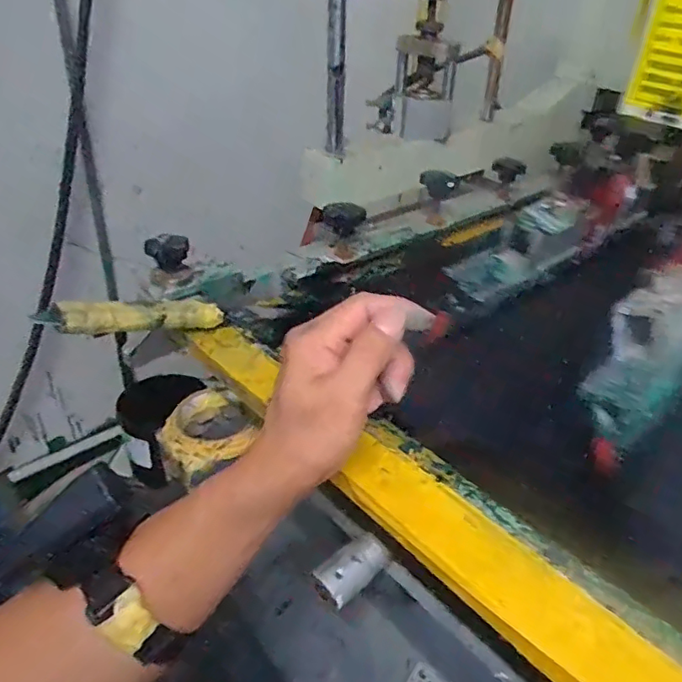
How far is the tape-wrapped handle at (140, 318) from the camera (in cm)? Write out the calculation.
Edge pixels: (31, 319), (225, 315)
Physical size: about 15.2 cm
Size in pixels = sqrt((225 - 31)^2 + (319 - 315)^2) = 194 px
Focal length: about 560 px
Depth = focal length * physical size / size in pixels = 560 * 15.2 / 194 = 43.9 cm
